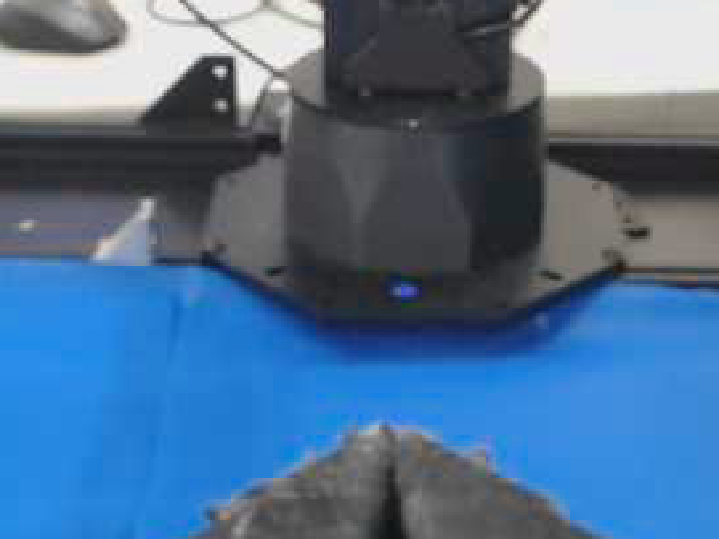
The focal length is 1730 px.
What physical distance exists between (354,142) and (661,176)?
0.25 m

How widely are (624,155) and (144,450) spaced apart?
0.36 m

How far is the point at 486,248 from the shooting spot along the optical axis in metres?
0.78

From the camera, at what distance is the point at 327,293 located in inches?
30.24

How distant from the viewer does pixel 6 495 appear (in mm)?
649

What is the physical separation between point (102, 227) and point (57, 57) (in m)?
0.29

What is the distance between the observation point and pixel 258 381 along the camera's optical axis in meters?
0.73

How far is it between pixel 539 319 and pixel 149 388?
0.599 feet

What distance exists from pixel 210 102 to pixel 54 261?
18.8 centimetres

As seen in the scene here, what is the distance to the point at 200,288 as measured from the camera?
801 millimetres

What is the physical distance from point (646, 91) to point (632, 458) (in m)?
0.49

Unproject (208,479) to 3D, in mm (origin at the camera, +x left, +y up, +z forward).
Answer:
(58, -81, 663)

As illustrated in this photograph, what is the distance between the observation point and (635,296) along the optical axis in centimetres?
80.8

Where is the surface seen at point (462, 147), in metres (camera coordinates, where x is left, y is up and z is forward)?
(-0.045, 0.052, 0.748)

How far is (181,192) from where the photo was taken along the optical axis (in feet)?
2.99

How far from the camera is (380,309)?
2.488 ft

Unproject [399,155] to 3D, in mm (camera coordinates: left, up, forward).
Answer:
(-17, 49, 747)

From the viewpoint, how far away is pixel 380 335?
76.6 cm
